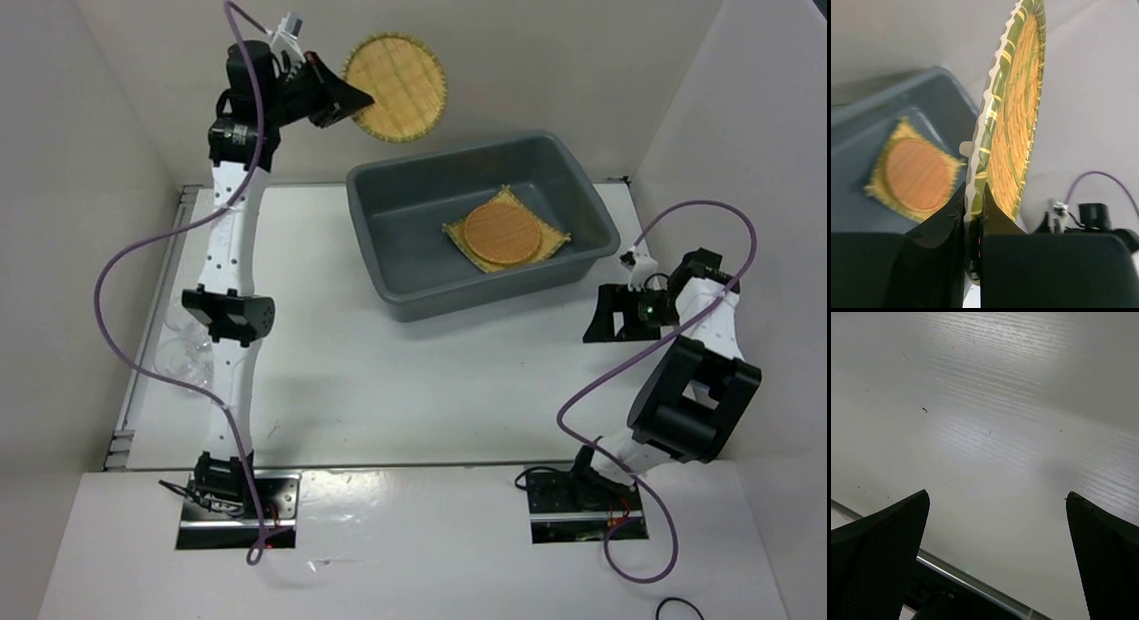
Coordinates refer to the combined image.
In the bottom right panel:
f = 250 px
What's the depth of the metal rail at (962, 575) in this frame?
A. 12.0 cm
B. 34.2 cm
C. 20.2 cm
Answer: B
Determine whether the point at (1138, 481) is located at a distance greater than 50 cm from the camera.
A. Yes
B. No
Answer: B
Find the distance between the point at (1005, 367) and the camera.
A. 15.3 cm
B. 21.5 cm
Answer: B
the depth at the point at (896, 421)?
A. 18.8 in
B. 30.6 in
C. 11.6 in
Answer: C
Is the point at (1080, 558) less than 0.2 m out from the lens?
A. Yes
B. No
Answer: A
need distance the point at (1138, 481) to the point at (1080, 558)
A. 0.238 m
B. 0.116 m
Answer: B
